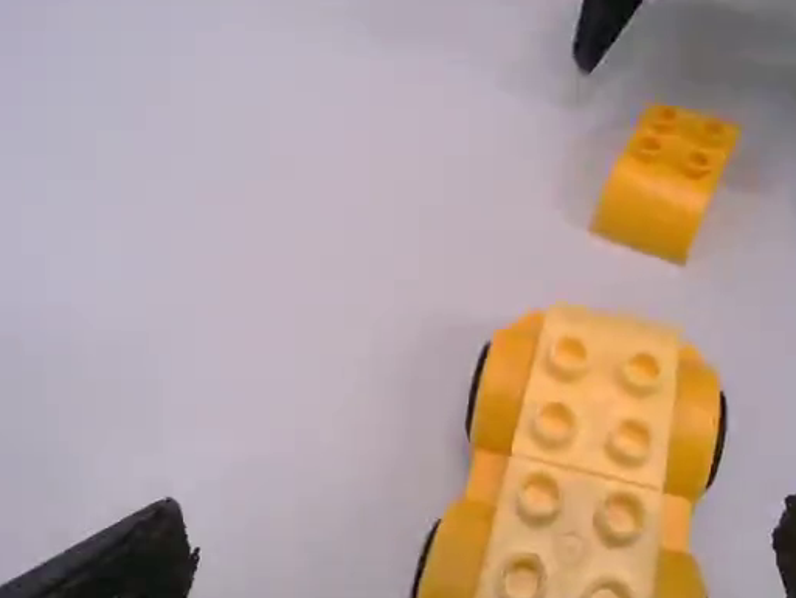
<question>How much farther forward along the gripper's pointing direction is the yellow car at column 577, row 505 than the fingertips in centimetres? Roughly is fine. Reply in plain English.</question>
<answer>Around 2 centimeters forward.</answer>
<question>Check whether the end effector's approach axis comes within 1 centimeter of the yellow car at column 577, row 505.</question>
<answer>No.</answer>
